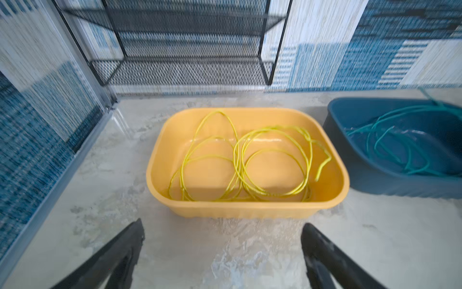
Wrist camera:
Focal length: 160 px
The approach-axis offset between the TCP and the yellow tub @ 273,170 is 6.3 in.
From the end effector fingertips to the blue tub @ 377,177 it is 9.4 in.
The side-to-side move that centers the gripper on the yellow tub @ 273,170 is 3.5 in right.
